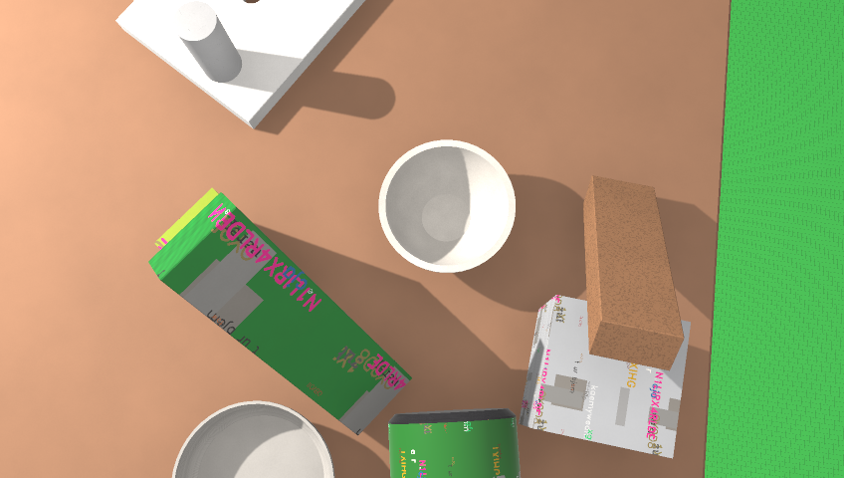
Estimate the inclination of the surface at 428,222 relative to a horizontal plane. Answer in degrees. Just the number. 1
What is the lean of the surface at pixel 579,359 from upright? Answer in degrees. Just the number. 90
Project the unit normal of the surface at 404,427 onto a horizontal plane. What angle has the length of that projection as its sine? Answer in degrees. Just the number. 47
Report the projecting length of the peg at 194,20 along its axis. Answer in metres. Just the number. 0.060
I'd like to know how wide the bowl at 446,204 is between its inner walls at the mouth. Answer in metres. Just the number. 0.077
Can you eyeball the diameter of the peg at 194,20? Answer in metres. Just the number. 0.026
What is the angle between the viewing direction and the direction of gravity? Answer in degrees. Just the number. 12
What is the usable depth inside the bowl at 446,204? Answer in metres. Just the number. 0.033
